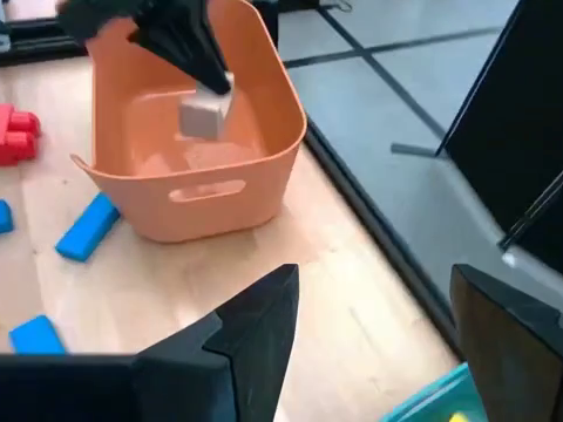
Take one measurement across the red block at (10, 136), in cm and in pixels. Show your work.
Real size ≈ 6.0 cm
Opposite edges: (4, 165), (16, 111)
Size in pixels = √((16 - 4)² + (165 - 111)²) = 55 px
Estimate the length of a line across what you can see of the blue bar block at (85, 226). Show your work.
Real size ≈ 2.9 cm
Opposite edges: (77, 220), (101, 239)
Size in pixels = √((101 - 77)² + (239 - 220)²) = 31 px
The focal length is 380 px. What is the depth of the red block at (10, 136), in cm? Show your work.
Distance = focal length · real size / size in pixels = 380 · 6.0 / 55 = 41.5 cm
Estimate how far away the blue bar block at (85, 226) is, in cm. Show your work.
Distance = focal length · real size / size in pixels = 380 · 2.9 / 31 = 35.5 cm
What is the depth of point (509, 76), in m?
1.335
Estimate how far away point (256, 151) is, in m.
0.448
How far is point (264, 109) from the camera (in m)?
0.439
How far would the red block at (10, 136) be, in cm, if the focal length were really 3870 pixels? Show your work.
Distance = focal length · real size / size in pixels = 3870 · 6.0 / 55 = 422.2 cm
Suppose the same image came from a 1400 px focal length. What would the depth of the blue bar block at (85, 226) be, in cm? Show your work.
Distance = focal length · real size / size in pixels = 1400 · 2.9 / 31 = 131.0 cm
